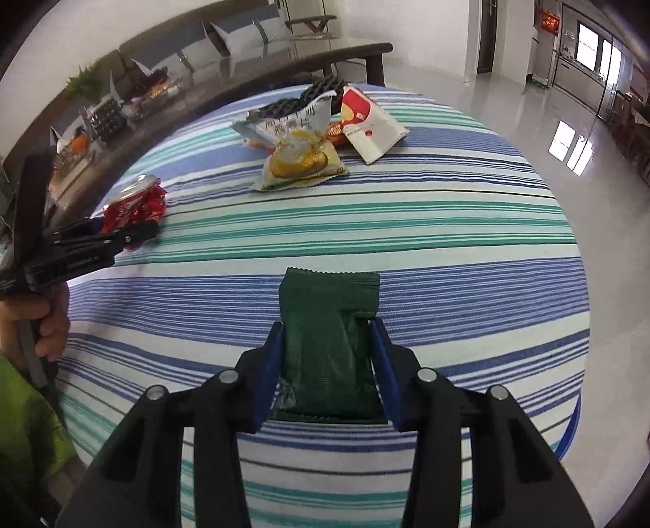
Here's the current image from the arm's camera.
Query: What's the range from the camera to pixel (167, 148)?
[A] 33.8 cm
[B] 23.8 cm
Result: [A]
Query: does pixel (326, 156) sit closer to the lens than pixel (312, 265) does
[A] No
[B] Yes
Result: [A]
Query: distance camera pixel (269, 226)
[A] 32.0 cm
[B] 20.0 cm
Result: [B]
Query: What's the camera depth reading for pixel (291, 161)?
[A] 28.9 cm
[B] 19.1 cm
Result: [B]
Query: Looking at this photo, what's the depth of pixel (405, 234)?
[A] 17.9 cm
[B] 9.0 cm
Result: [A]
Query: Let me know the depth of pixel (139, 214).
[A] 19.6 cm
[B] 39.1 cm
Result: [A]
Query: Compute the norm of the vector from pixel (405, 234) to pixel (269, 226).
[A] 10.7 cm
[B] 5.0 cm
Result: [A]
